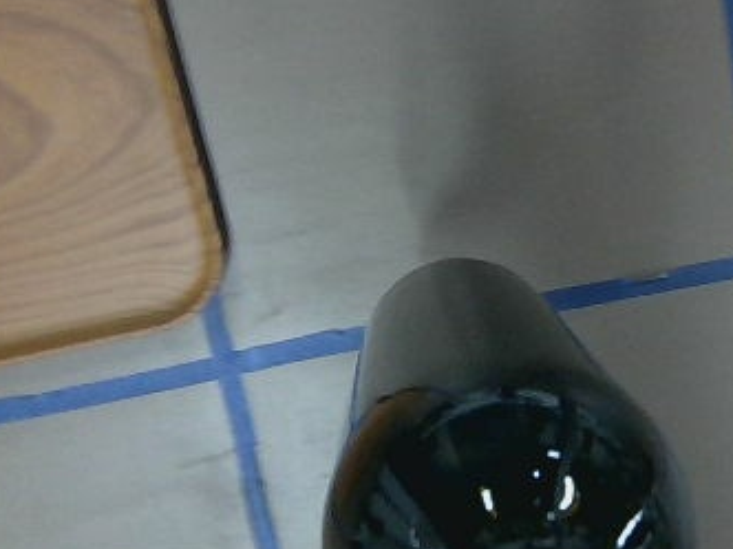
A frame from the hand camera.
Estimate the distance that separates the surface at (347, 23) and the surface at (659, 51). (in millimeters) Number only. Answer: 131
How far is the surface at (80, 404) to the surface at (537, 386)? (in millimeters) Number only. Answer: 307
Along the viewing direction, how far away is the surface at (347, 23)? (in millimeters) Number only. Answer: 422
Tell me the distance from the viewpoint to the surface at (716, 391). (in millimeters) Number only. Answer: 442
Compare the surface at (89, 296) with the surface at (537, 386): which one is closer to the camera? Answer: surface at (537, 386)
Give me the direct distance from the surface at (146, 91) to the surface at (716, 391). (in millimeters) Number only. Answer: 276
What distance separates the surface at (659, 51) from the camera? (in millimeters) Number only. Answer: 419
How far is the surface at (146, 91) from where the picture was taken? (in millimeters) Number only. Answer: 428
